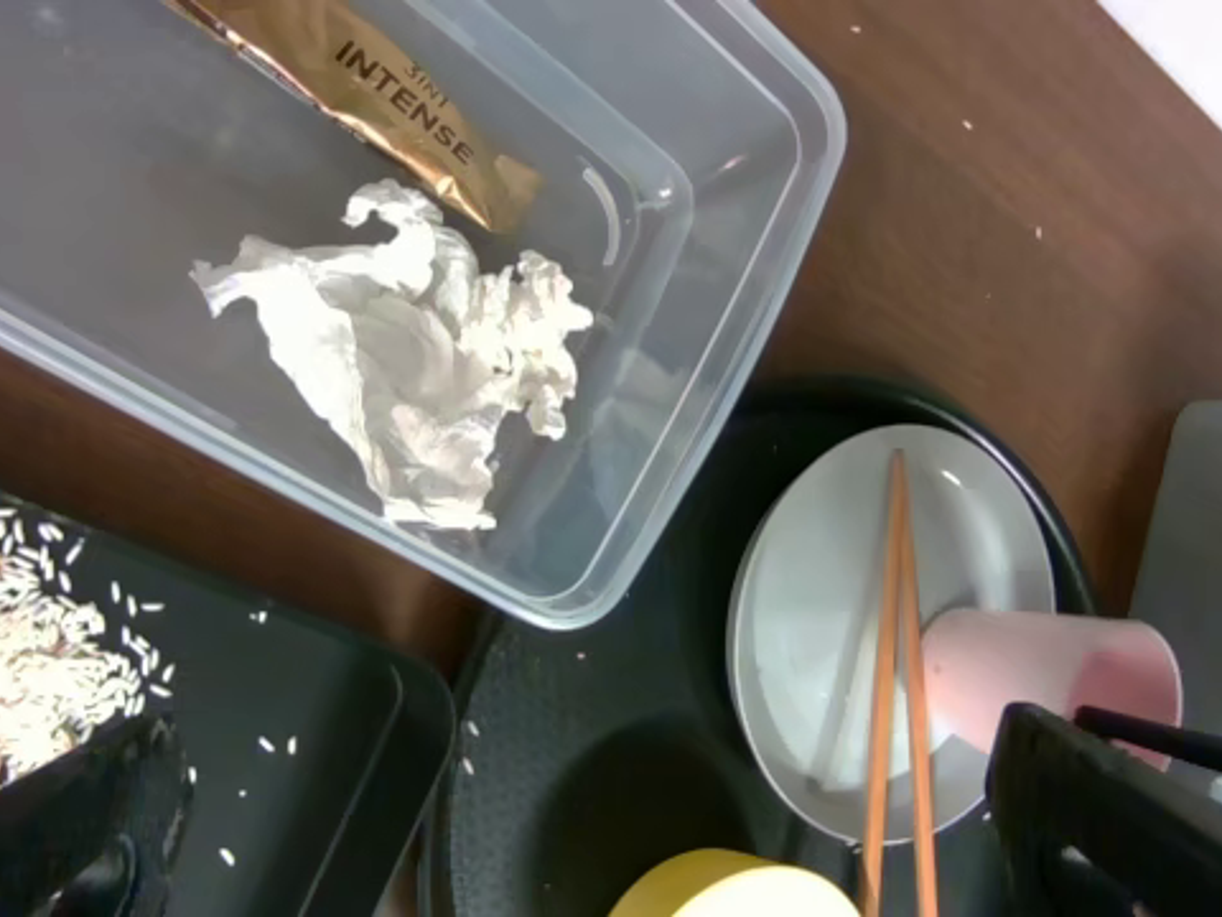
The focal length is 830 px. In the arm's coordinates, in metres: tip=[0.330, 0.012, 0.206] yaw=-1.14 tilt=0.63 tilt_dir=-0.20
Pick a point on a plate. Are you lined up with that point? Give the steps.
Plate: pixel (805, 599)
Spot straight below the gripper: (350, 575)
Error right in the image ≈ 0.197 m
Error up in the image ≈ -0.017 m
Image right, in the arm's axes = (cos(yaw), sin(yaw)) = (cos(-1.14), sin(-1.14)) = (0.418, -0.909)
Image up, in the arm's axes = (-sin(yaw), cos(yaw)) = (0.909, 0.418)
Move = error right * image right + error up * image up = 0.197 * (0.418, -0.909) + (-0.017) * (0.909, 0.418) = (0.067, -0.186) m
Target = tip + move = (0.330, 0.012) + (0.067, -0.186) = (0.397, -0.174) m
Distance to move = sqrt(0.067^2 + (-0.186)^2) = 0.198 m
Lined up (within 0.02 m)? 0.198 >= 0.02, so no
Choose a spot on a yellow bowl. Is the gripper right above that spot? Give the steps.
Yellow bowl: pixel (754, 880)
Spot straight below the gripper: (350, 575)
Error right in the image ≈ 0.141 m
Error up in the image ≈ -0.112 m
Image right, in the arm's axes = (cos(yaw), sin(yaw)) = (cos(-1.14), sin(-1.14)) = (0.418, -0.909)
Image up, in the arm's axes = (-sin(yaw), cos(yaw)) = (0.909, 0.418)
Move = error right * image right + error up * image up = 0.141 * (0.418, -0.909) + (-0.112) * (0.909, 0.418) = (-0.043, -0.175) m
Target = tip + move = (0.330, 0.012) + (-0.043, -0.175) = (0.287, -0.163) m
Distance to move = sqrt((-0.043)^2 + (-0.175)^2) = 0.180 m
Lined up (within 0.02 m)? 0.180 >= 0.02, so no
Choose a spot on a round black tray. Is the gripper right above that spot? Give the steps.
Round black tray: pixel (602, 780)
Spot straight below the gripper: (350, 575)
Error right in the image ≈ 0.099 m
Error up in the image ≈ -0.085 m
Image right, in the arm's axes = (cos(yaw), sin(yaw)) = (cos(-1.14), sin(-1.14)) = (0.418, -0.909)
Image up, in the arm's axes = (-sin(yaw), cos(yaw)) = (0.909, 0.418)
Move = error right * image right + error up * image up = 0.099 * (0.418, -0.909) + (-0.085) * (0.909, 0.418) = (-0.036, -0.126) m
Target = tip + move = (0.330, 0.012) + (-0.036, -0.126) = (0.294, -0.114) m
Distance to move = sqrt((-0.036)^2 + (-0.126)^2) = 0.131 m
Lined up (within 0.02 m)? 0.131 >= 0.02, so no
